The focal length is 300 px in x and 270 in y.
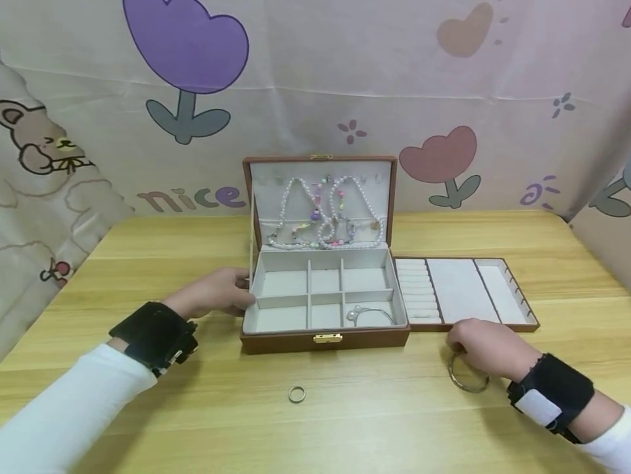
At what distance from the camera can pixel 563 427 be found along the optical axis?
0.27 metres

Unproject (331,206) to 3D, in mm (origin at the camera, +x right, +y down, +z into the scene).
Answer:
(28, -56, 506)

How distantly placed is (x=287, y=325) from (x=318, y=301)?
0.202 feet

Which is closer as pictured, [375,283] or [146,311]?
[146,311]

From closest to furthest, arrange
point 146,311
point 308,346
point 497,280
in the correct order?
point 146,311, point 308,346, point 497,280

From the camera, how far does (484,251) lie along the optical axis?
22.33 inches

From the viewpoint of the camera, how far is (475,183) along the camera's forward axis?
24.29 inches

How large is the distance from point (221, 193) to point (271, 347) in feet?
1.21

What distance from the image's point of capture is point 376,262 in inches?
21.55

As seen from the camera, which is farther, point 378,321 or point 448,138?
point 448,138

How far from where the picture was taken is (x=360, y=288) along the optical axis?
523 millimetres

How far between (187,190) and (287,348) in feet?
1.32

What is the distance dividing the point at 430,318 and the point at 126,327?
0.39 metres

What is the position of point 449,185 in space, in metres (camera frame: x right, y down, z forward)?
(0.288, -0.123, 0.620)

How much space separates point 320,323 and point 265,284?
12.9 centimetres

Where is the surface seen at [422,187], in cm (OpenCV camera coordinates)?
(23.0, -11.8, 62.6)

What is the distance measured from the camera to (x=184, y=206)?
0.69m

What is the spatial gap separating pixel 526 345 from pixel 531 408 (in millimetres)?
75

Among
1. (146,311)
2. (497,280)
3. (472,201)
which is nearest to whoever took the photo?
(146,311)

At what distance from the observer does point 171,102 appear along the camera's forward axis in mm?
481

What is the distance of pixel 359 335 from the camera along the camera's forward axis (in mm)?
415

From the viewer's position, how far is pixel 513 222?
0.65 m

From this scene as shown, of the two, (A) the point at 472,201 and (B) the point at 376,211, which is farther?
(A) the point at 472,201
